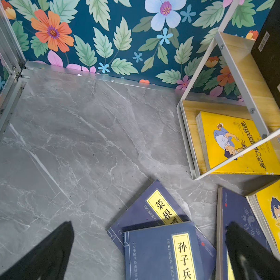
the yellow book at (236,143) offset from gripper (L/R) (centimeters; positive means right) = 21.9
TCP to the yellow book at (236,143) along tool axis (centimeters) = 28.4
